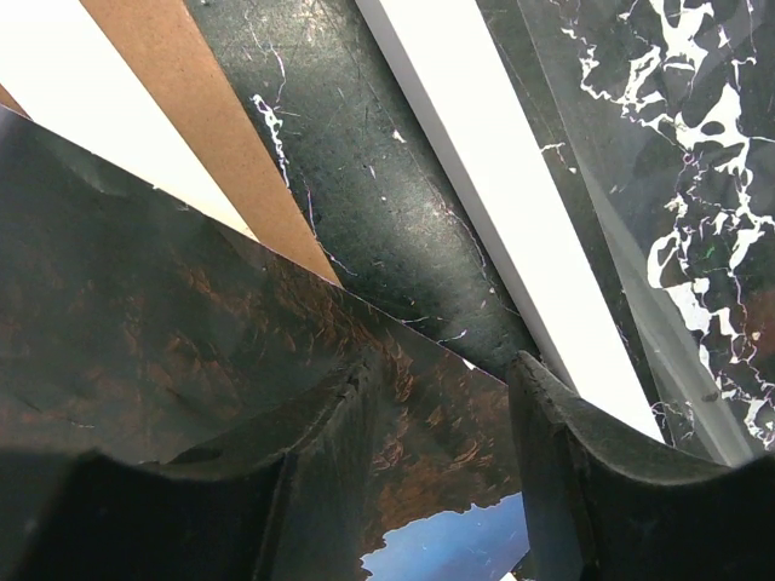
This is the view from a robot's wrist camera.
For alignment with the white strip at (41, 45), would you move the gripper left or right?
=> left
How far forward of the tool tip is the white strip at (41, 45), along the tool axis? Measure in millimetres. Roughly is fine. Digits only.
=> 38
